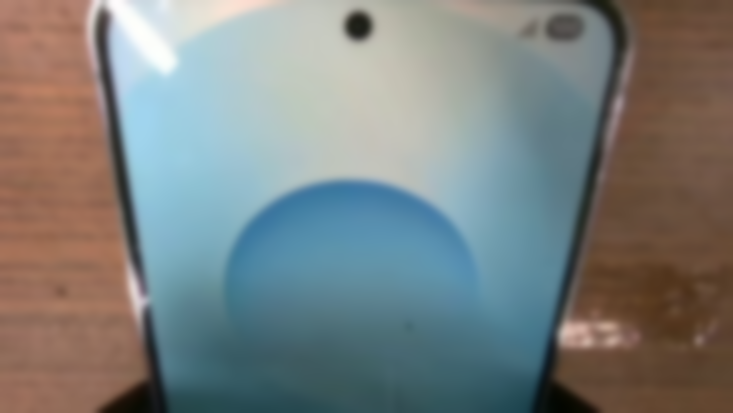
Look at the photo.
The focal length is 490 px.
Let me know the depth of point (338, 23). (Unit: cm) 6.4
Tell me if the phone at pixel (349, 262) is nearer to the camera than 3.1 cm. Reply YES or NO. NO
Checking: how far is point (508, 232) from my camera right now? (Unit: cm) 7.4
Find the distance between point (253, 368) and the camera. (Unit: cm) 8.2
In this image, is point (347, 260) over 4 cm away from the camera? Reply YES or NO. YES
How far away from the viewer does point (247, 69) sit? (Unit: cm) 6.5
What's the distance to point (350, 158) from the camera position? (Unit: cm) 7.0
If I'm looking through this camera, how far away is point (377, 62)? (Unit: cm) 6.5
